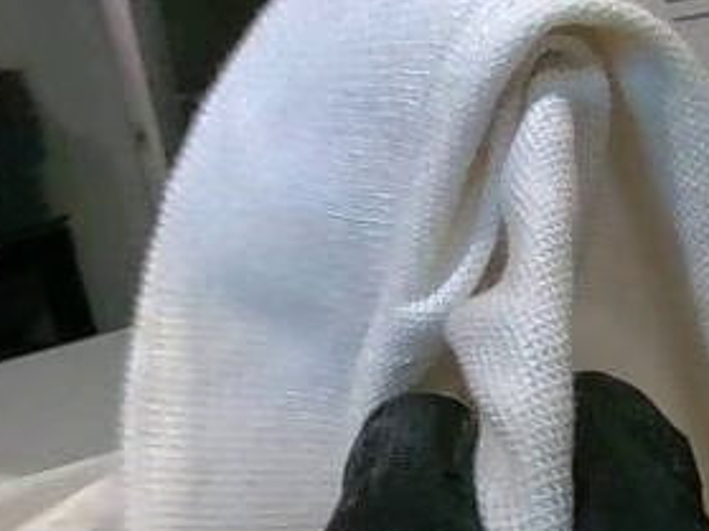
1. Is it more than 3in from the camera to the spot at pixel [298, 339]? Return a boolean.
True
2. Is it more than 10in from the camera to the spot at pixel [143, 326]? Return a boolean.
False
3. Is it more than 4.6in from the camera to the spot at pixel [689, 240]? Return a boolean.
False
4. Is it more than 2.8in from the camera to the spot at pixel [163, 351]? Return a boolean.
True
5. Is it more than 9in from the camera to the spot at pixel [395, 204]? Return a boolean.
False
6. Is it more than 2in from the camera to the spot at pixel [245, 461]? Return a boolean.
True
